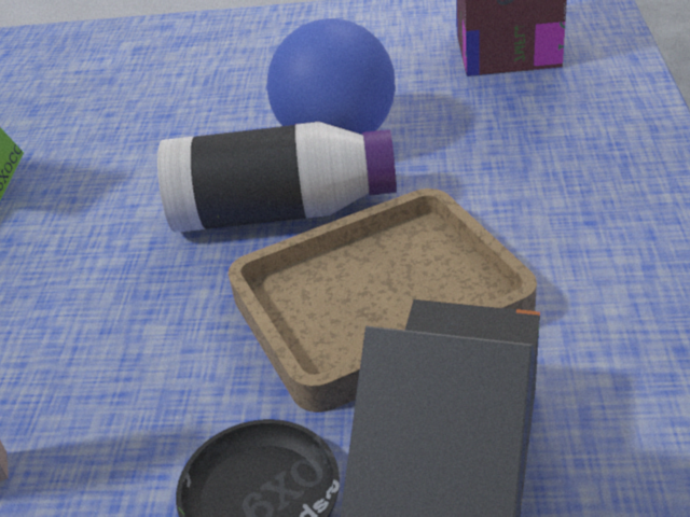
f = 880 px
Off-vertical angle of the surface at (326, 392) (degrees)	0
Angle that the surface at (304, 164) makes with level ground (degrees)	48
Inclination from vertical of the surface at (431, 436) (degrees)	52
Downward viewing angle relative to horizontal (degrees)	40
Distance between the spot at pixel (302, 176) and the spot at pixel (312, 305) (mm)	63
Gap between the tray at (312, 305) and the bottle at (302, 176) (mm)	5
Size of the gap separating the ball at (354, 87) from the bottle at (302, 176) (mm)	6
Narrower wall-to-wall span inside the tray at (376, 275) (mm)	76
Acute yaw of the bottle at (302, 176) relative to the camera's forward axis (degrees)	88
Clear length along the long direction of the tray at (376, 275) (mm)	97
